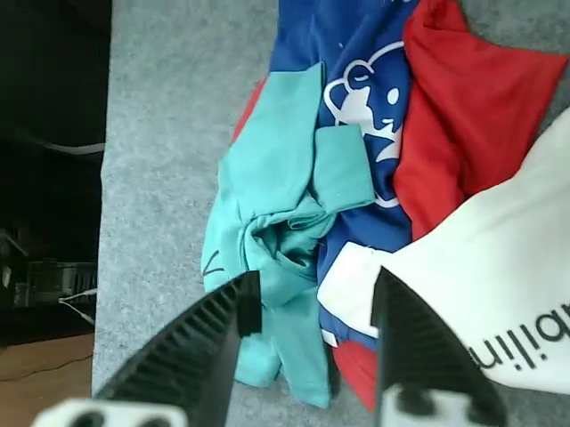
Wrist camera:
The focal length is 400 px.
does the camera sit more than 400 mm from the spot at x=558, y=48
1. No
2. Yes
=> 1
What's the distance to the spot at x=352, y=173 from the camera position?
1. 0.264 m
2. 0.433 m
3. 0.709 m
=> 1
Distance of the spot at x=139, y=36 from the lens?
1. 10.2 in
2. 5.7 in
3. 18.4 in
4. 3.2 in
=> 3
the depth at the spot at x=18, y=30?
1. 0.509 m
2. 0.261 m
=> 1
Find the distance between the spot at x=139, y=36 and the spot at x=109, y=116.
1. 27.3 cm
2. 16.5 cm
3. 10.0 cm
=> 3
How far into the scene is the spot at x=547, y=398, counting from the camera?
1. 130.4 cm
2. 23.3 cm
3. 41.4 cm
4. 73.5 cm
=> 2
